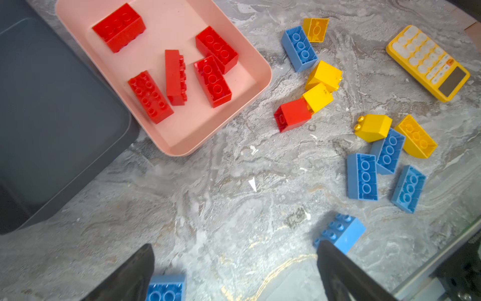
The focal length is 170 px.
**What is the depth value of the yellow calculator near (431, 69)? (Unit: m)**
Roughly 0.306 m.

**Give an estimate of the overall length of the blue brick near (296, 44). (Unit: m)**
Looks like 0.070 m.

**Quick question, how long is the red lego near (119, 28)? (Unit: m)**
I'd guess 0.062 m.

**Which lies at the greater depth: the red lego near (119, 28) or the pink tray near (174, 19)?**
The pink tray lies farther out.

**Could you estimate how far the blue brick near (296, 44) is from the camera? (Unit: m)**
I'd estimate 0.281 m.

